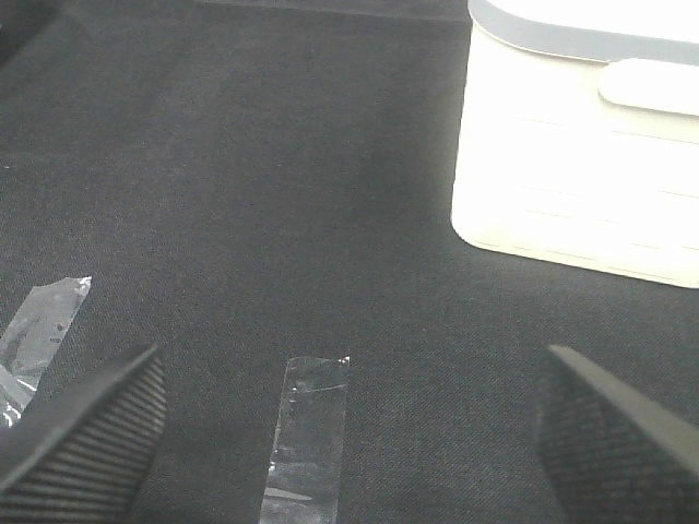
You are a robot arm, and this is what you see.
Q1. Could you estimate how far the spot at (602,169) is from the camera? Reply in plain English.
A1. The range from the camera to the spot at (602,169) is 34.9 cm.

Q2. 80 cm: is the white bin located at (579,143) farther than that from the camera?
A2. no

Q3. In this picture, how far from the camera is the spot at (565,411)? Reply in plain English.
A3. The distance from the camera to the spot at (565,411) comes out to 10.6 cm.

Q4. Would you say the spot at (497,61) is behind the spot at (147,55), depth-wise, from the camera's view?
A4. no

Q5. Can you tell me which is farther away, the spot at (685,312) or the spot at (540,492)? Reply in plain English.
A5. Ranking the spot at (685,312) and the spot at (540,492) by depth, the farther comes out as the spot at (685,312).

